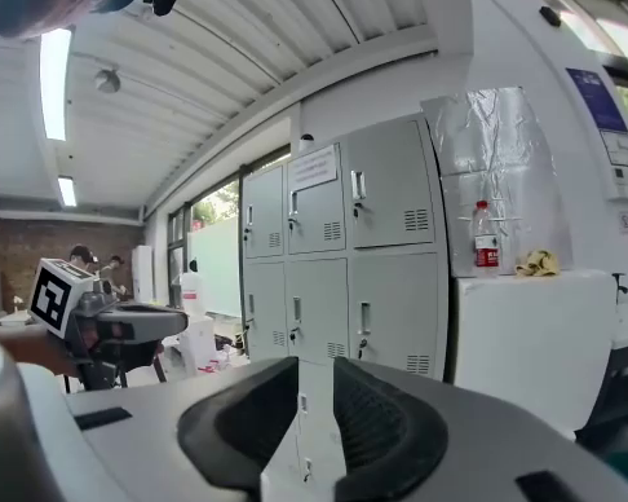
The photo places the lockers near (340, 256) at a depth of 69.5 cm.
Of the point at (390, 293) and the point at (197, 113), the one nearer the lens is the point at (390, 293).
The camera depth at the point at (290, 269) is 82.4 cm.
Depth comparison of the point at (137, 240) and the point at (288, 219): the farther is the point at (137, 240).
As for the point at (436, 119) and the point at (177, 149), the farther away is the point at (177, 149).
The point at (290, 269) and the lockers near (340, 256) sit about 24.3 cm from each other.
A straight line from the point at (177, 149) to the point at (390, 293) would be 307.8 cm long.
